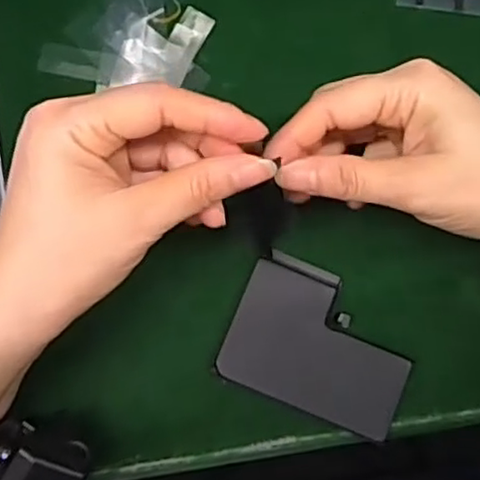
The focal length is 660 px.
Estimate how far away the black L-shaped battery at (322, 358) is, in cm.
32.2
